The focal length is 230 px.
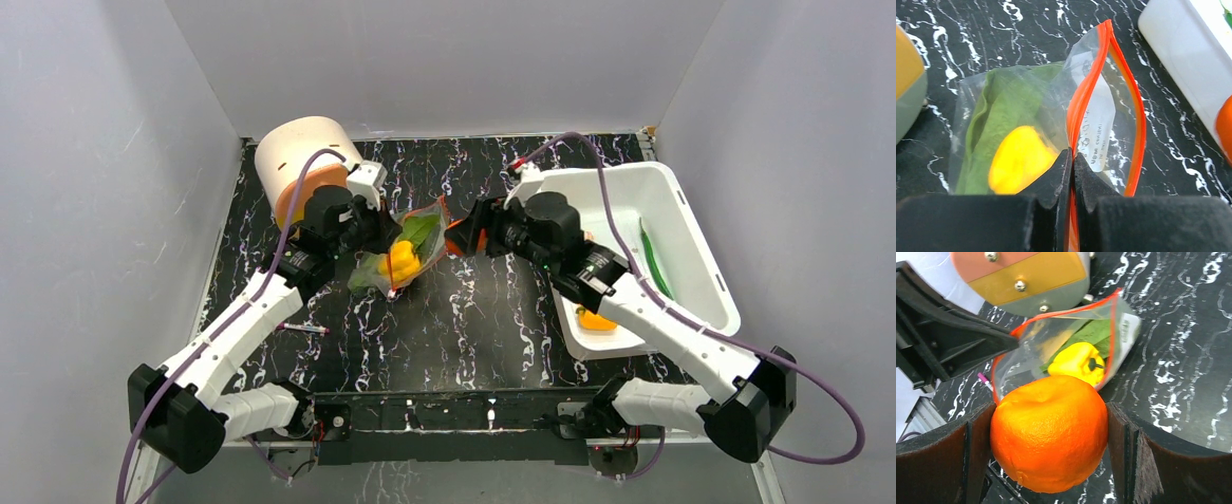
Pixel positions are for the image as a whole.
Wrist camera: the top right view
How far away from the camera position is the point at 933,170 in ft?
1.069

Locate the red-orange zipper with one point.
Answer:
[1088,89]

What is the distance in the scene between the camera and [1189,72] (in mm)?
391

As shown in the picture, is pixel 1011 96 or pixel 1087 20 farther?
pixel 1087 20

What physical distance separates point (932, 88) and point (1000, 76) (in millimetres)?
102

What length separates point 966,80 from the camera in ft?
1.192

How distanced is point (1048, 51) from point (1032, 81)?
72 millimetres

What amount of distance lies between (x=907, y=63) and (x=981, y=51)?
162 millimetres

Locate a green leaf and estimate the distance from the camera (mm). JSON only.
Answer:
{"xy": [999, 110], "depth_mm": 348}

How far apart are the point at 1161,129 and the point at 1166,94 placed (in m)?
0.073

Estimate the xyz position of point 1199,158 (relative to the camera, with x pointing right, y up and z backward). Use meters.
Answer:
(0.261, -0.062, -0.422)

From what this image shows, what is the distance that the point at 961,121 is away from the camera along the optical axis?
34.8 centimetres

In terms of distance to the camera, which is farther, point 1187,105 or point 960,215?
point 1187,105

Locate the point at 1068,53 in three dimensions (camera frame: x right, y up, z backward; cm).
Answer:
(0.9, 13.2, -41.6)

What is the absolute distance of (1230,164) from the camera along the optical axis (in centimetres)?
43.4

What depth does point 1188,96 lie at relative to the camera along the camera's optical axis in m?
0.425

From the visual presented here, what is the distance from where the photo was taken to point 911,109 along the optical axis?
0.282m

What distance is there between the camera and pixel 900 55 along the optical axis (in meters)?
0.218

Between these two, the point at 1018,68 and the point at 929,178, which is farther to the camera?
the point at 1018,68
